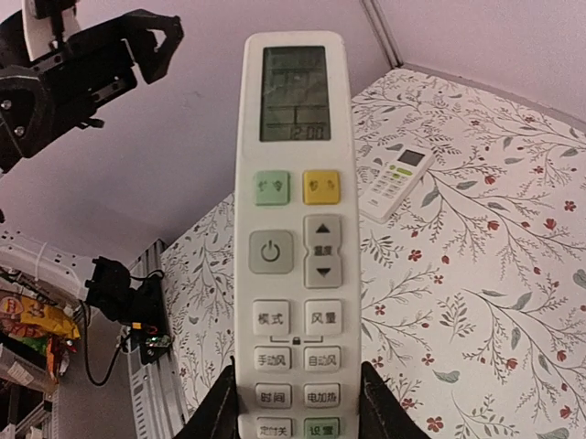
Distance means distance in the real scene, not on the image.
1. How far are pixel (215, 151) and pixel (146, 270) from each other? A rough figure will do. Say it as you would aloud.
thirty-one centimetres
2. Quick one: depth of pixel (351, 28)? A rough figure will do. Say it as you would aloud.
sixty-two centimetres
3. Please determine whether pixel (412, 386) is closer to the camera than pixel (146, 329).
yes
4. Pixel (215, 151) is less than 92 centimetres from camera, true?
yes
